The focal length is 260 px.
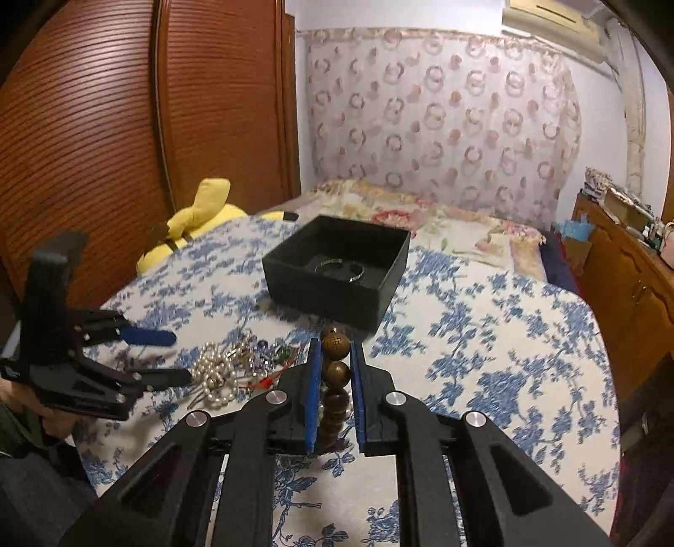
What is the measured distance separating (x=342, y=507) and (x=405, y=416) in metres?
0.121

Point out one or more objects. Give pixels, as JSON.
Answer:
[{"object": "brown wooden bead bracelet", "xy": [336, 373]}]

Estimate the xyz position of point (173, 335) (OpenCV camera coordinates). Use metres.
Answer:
(-0.163, 0.052, 0.220)

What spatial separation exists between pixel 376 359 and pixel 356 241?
0.169 m

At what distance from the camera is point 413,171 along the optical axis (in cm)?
191.9

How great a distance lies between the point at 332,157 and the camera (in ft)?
7.042

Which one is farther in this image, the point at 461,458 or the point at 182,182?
the point at 182,182

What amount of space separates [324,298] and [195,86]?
3.341 feet

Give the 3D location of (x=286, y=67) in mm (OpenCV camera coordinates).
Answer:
(-270, -1191, 1033)

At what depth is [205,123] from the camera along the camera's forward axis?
79.2 cm

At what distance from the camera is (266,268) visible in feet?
0.872

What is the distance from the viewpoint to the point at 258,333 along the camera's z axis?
10.05 inches

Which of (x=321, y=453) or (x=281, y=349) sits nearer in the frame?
(x=321, y=453)

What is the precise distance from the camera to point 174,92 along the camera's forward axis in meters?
0.597

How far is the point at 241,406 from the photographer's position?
18.8cm

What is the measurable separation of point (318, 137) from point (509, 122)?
1641 mm

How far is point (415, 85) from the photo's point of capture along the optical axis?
4.915 ft
